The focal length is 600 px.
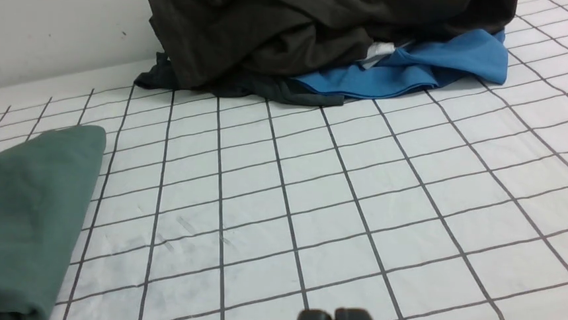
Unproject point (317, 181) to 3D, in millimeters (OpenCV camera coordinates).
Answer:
(25, 17, 461)

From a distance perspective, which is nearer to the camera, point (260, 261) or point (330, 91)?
point (260, 261)

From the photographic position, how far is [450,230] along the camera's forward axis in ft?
1.270

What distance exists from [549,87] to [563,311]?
287mm

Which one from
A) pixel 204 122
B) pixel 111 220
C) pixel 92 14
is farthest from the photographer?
pixel 92 14

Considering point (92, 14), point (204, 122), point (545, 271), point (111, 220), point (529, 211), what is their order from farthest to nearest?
point (92, 14) > point (204, 122) > point (111, 220) > point (529, 211) > point (545, 271)

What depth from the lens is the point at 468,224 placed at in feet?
1.277

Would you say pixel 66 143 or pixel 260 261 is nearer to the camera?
pixel 260 261

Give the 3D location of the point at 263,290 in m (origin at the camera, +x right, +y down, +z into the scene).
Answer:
(-0.012, 0.077, 0.349)

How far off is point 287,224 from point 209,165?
120 mm

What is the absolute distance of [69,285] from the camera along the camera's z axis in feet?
1.284

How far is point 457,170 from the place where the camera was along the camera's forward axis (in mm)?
448

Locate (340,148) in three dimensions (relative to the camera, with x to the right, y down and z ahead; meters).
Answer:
(0.048, -0.009, 0.505)

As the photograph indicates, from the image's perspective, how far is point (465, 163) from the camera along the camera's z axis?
0.454 meters

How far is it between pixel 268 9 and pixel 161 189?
0.759 ft

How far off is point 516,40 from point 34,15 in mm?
563

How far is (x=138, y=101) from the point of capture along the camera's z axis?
2.144ft

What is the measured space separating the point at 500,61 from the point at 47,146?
16.51 inches

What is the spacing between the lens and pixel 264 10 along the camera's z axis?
61.1 centimetres

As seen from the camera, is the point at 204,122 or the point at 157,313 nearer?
the point at 157,313

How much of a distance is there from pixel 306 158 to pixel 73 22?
41.8 cm

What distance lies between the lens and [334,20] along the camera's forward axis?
2.064ft

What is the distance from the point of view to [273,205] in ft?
1.437
